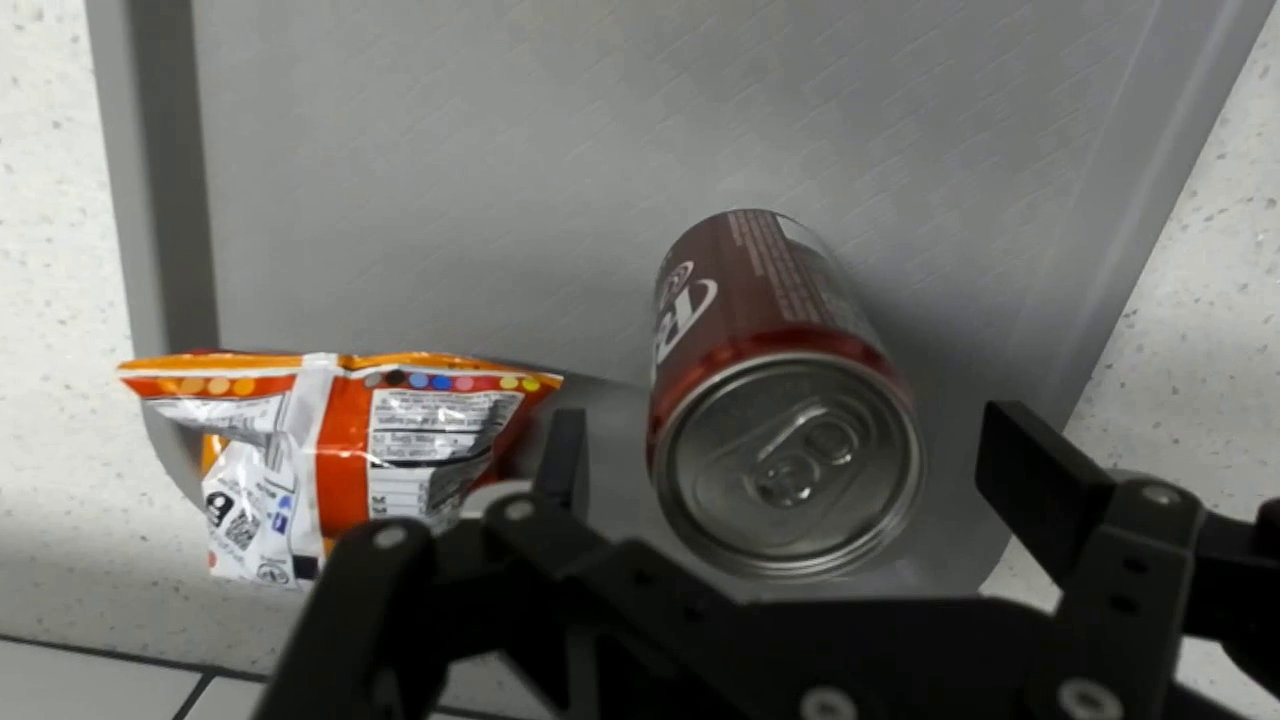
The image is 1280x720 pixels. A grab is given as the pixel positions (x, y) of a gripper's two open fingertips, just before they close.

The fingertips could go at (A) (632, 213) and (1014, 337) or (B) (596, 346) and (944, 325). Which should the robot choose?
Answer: B

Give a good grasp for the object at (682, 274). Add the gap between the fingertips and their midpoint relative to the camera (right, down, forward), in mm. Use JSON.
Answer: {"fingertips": [[613, 432], [939, 363]], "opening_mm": 77, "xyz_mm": [29, 11, 170]}

